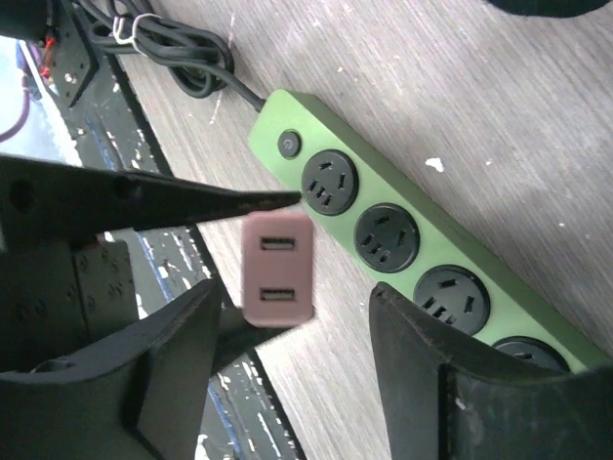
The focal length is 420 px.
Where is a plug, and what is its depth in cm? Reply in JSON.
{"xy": [278, 231], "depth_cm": 14.8}
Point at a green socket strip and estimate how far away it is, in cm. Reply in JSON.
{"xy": [301, 132], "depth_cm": 24.3}
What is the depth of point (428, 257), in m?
0.21
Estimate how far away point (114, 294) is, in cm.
16.5
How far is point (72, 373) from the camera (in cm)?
6.8
